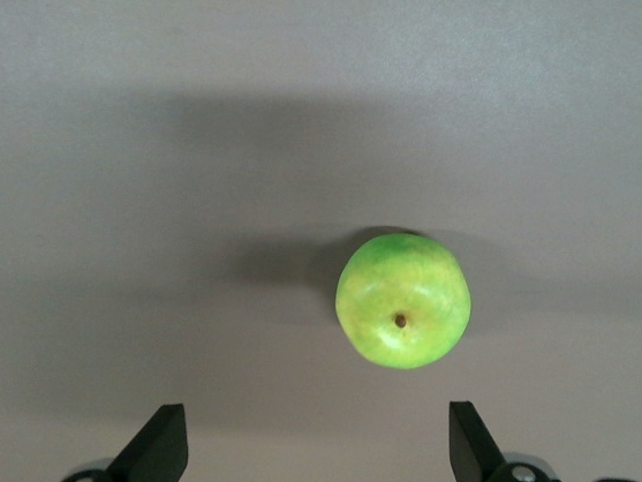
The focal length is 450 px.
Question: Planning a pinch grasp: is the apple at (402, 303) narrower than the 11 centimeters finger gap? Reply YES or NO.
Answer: YES

